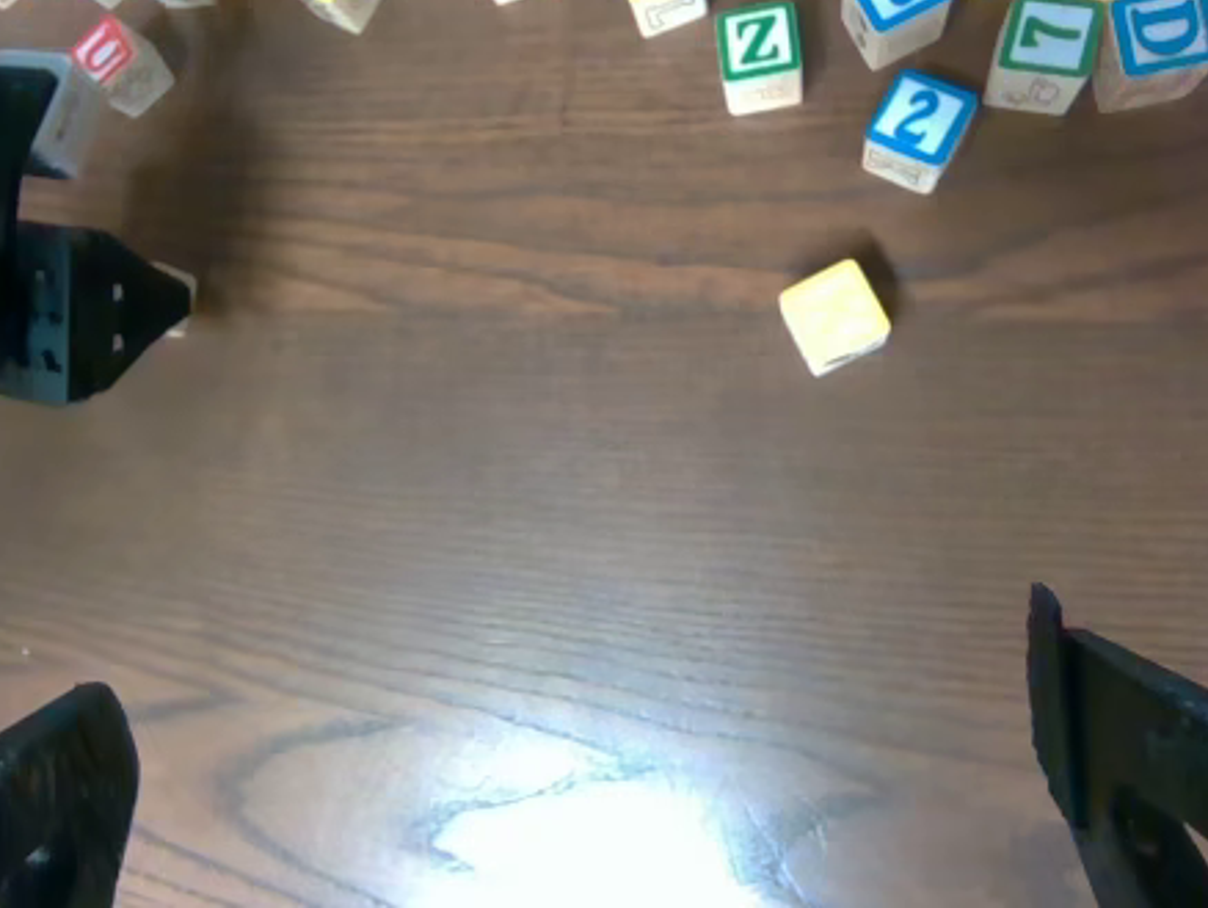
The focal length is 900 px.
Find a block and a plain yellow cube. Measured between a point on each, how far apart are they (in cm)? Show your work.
Block: at (928, 111), depth ≈ 32.3 cm
Plain yellow cube: at (834, 316), depth ≈ 32.4 cm
Gap in the image plane ≈ 8.1 cm
Depth gap = 32.4 − 32.3 = 0.1 cm
Total distance = √(gap in the image plane² + depth gap²) = √(8.1² + 0.1²) = 8.1 cm
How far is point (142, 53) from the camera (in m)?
0.43
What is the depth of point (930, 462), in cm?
33.8
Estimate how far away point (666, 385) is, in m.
0.37
